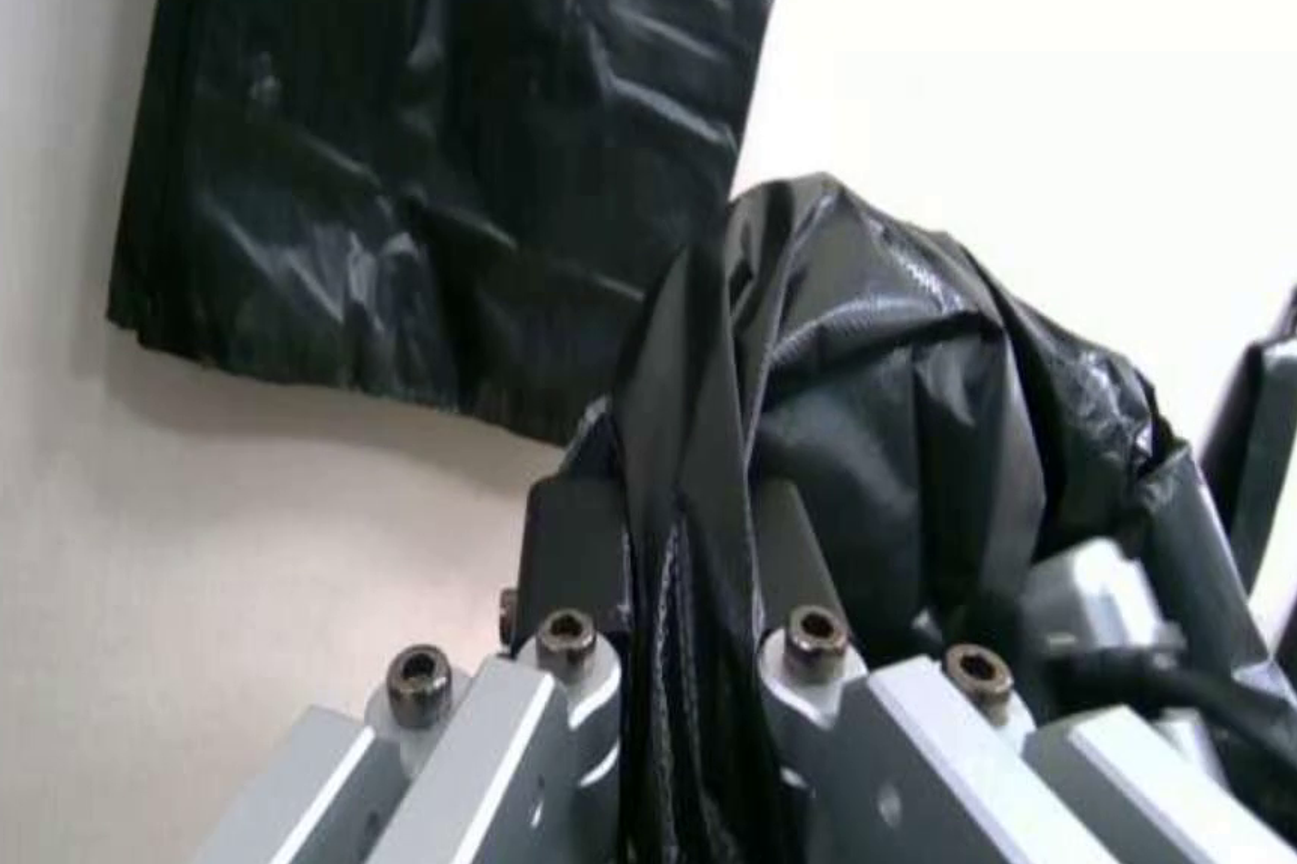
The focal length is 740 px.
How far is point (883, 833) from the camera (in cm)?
8.5
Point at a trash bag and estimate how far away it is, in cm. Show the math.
Position in the image: (432, 134)
Opposite edges: (145, 82), (729, 185)
Size in pixels = sqrt((729 - 145)**2 + (185 - 82)**2) = 593 px
True size ~ 30.6 cm
Depth = focal length * true size / size in pixels = 740 * 30.6 / 593 = 38.2 cm
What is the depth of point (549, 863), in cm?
9.6
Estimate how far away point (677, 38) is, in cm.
40.9
